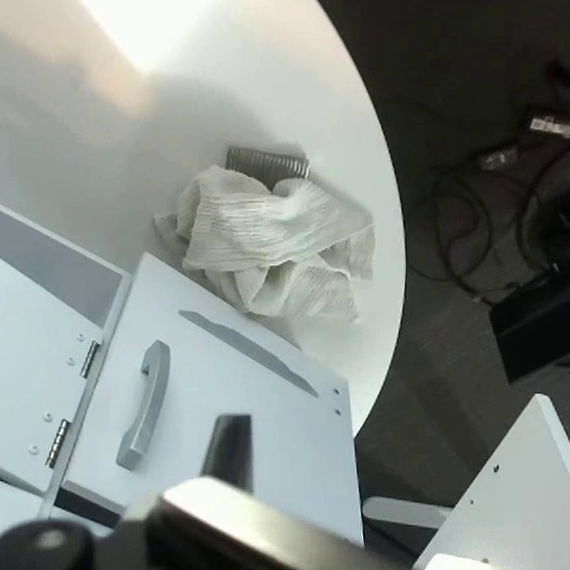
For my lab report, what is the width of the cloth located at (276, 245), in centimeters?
Edge to edge, the cloth located at (276, 245) spans 12.2 centimeters.
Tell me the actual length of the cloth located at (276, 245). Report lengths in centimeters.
The length of the cloth located at (276, 245) is about 21.8 centimeters.
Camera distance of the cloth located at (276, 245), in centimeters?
Along the camera's viewing axis, the cloth located at (276, 245) is 69.9 centimeters out.
